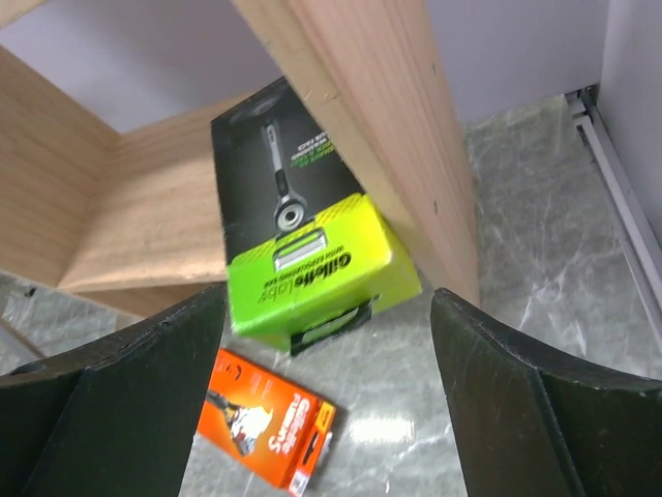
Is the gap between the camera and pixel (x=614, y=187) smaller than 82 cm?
Yes
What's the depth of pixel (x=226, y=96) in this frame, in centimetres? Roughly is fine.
52 cm or so.
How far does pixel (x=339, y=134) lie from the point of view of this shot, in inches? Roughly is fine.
Somewhere near 6 in.
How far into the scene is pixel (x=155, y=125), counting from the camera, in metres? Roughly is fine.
Looks like 0.46 m.
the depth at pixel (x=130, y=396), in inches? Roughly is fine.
I'd say 3 in.
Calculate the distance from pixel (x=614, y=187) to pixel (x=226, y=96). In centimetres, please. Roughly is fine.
They're about 48 cm apart.
